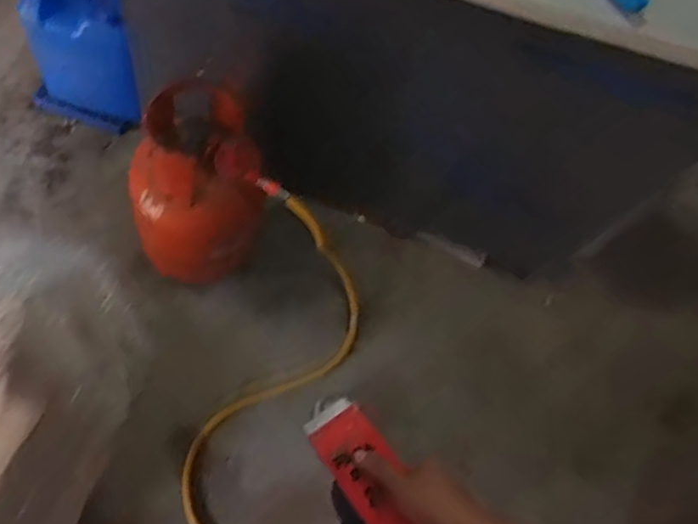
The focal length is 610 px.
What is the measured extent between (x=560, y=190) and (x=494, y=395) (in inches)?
20.71

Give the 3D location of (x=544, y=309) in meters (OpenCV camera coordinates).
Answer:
(0.453, 0.101, 1.664)

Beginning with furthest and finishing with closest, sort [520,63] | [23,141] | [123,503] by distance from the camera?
[23,141] > [123,503] > [520,63]

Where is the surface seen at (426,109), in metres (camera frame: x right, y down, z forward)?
(0.163, -0.343, 1.392)

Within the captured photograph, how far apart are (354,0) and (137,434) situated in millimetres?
1015

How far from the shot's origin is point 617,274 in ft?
6.20

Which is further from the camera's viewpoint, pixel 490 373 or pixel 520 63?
pixel 490 373

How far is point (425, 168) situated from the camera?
1582 mm

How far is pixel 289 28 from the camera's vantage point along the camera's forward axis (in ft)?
3.97

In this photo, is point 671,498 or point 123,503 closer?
point 123,503

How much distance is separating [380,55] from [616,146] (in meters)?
0.46

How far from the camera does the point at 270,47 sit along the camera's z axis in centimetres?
131.5

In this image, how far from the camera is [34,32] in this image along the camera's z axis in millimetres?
1416

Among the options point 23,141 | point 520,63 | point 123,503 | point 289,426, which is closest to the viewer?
point 520,63

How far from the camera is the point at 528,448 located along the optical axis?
164.2 cm

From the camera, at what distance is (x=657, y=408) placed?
65.45 inches

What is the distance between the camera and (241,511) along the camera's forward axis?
4.635ft

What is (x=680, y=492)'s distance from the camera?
1.64 m

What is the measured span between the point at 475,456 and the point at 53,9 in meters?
1.50

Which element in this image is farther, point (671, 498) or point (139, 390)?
point (671, 498)

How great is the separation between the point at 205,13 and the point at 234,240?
0.48 meters

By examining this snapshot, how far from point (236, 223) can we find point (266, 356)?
17.39 inches

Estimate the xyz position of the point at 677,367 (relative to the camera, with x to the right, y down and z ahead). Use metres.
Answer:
(0.731, 0.224, 1.673)
